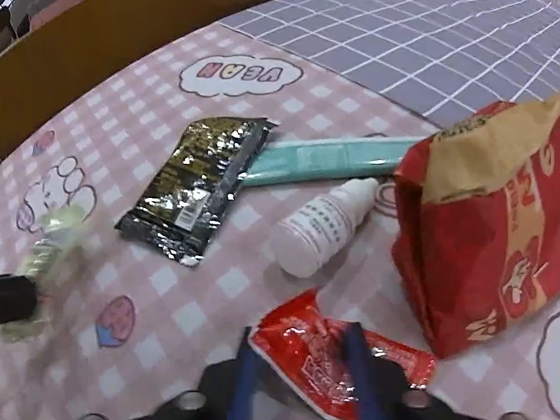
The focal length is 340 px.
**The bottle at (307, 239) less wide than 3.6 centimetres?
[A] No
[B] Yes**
B

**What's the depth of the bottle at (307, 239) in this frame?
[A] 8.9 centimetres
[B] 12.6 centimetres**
B

